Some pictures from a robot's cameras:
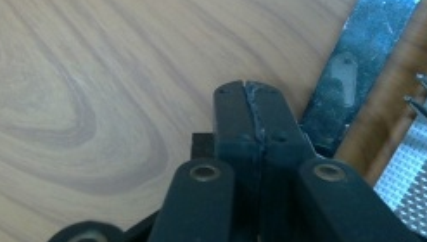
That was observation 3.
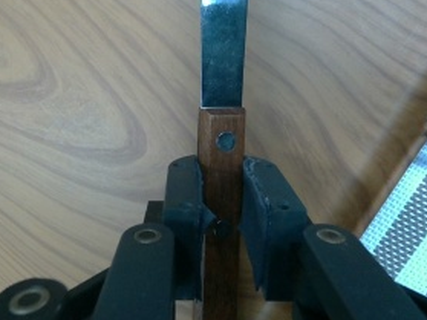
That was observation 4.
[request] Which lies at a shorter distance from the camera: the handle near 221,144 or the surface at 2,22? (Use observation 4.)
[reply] The handle near 221,144.
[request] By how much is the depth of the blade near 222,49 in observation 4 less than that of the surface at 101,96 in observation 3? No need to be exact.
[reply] 37 mm.
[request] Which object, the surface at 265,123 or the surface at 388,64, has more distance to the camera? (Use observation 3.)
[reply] The surface at 388,64.
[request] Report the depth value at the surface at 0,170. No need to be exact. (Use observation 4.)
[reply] 135 mm.
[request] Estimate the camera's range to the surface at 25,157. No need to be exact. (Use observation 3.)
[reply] 130 mm.
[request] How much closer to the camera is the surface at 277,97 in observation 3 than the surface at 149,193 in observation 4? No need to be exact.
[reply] 26 mm.
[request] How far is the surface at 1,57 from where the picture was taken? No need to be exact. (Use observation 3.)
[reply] 130 mm.
